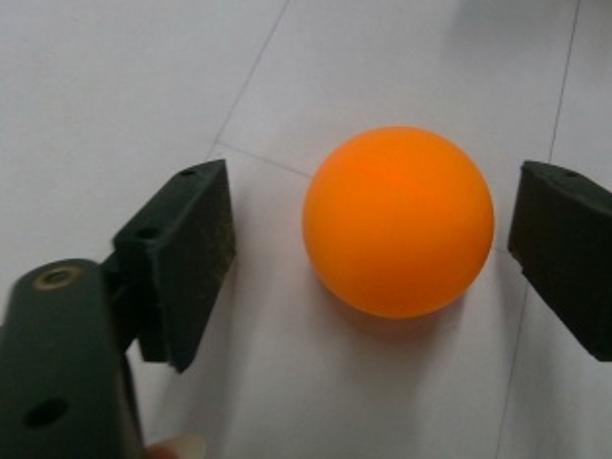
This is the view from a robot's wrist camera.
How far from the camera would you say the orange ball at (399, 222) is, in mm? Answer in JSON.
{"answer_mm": 74}
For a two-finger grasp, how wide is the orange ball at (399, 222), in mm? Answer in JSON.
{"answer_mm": 37}
